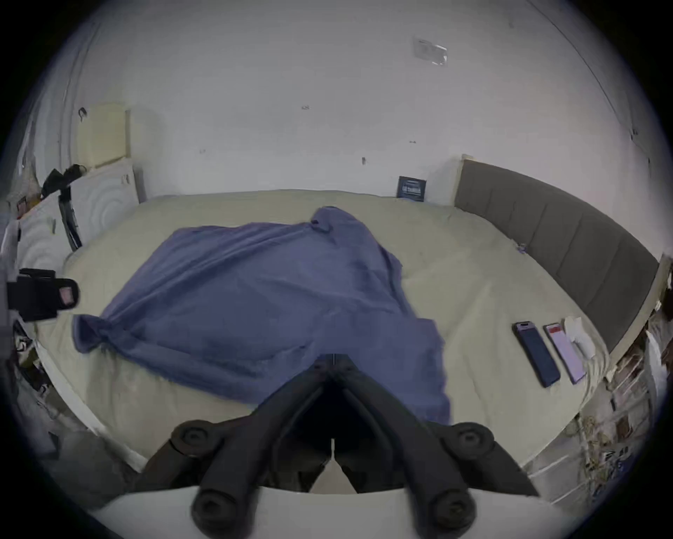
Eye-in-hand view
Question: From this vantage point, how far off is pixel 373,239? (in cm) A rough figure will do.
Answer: 46

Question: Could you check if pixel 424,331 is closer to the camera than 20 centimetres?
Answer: no

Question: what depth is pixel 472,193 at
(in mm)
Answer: 842

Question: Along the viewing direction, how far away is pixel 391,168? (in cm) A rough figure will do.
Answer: 103

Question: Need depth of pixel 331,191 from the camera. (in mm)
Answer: 1026

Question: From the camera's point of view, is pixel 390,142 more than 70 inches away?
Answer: no

